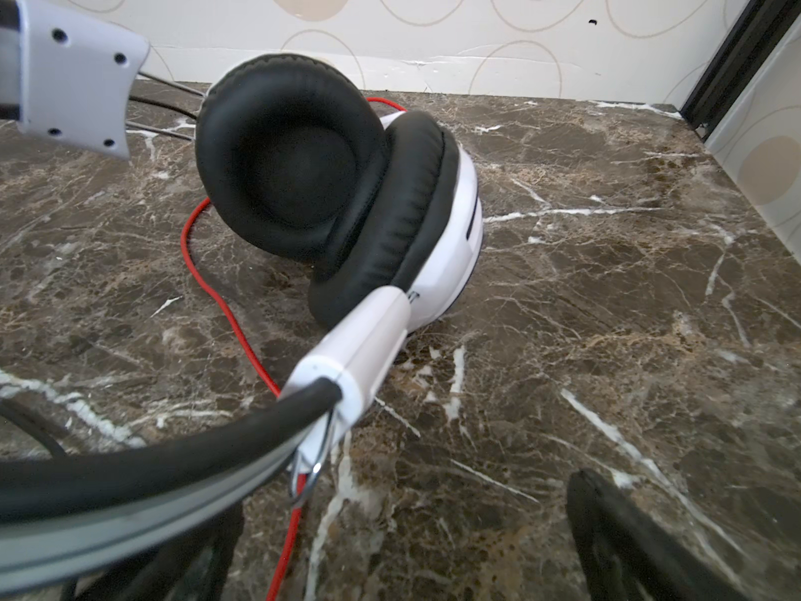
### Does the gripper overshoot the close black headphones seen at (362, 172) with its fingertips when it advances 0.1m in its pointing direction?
Yes.

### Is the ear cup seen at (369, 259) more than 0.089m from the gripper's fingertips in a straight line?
No.

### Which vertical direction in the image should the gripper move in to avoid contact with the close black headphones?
Down.

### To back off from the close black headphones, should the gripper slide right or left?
Right.

